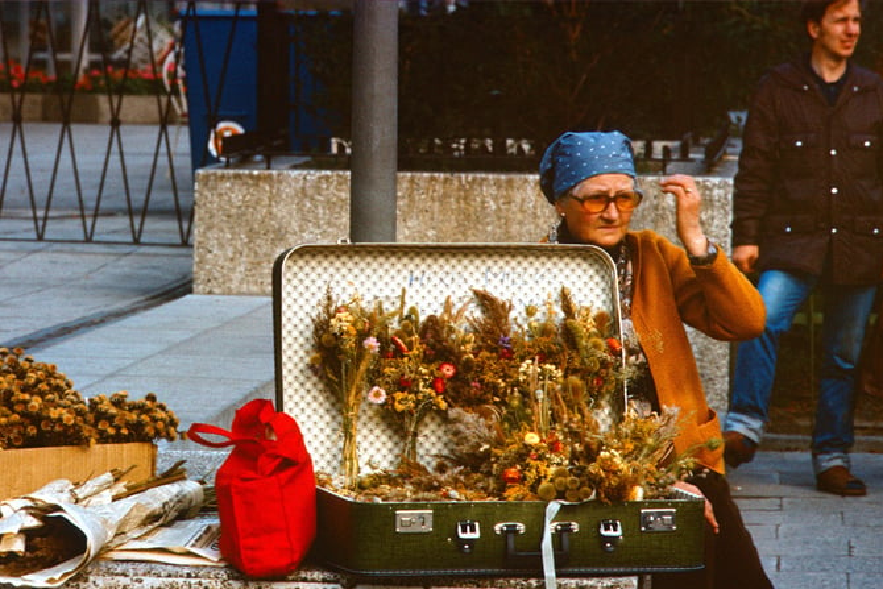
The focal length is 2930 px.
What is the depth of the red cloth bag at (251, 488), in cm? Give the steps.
Edges: (237, 408), (286, 575)
Physical size ≈ 33.1 cm
Apparent size = √((286 − 237)² + (575 − 408)²) = 174 px
Distance = focal length × physical size / apparent size = 2930 × 33.1 / 174 = 557.4 cm
